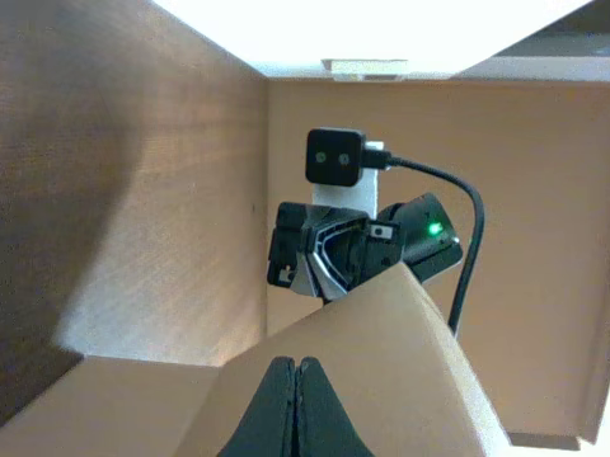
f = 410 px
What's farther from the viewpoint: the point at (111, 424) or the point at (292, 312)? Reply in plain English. Of the two, the point at (111, 424) and the point at (292, 312), the farther is the point at (292, 312).
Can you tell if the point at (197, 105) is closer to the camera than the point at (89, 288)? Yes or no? no
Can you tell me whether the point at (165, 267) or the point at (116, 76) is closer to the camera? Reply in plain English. Of the point at (165, 267) and the point at (116, 76), the camera is closer to the point at (116, 76).
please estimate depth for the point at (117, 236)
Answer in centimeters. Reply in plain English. By my estimate, the point at (117, 236) is 31.5 cm from the camera.
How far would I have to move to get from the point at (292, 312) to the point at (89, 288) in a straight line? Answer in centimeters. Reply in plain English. The straight-line distance between the point at (292, 312) and the point at (89, 288) is 65.3 cm.
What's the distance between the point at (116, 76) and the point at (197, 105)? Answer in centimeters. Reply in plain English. The straight-line distance between the point at (116, 76) and the point at (197, 105) is 16.4 cm.
